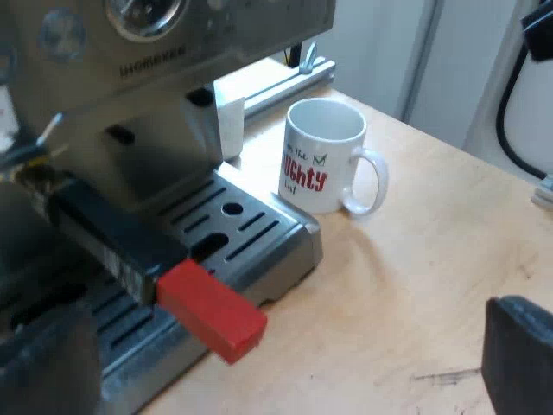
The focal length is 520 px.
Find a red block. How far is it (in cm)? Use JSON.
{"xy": [229, 324], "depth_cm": 20.4}
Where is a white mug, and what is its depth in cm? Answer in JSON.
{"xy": [323, 151], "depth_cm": 50.0}
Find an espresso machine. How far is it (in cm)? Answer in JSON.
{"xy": [119, 189], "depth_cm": 42.6}
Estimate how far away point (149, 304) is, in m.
0.223
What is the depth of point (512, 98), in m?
1.202
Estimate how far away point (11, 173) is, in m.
0.257
